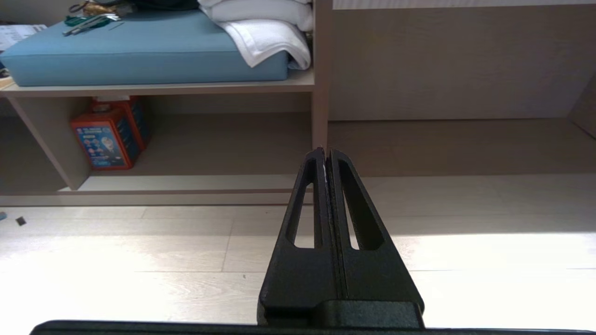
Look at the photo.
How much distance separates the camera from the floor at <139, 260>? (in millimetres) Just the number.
863
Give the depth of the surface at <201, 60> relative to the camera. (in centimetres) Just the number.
74.2
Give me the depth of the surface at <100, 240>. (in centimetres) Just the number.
91.6
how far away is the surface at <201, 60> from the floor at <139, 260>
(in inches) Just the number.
23.1
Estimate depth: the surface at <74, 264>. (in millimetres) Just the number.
855
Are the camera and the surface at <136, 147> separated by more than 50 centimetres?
yes
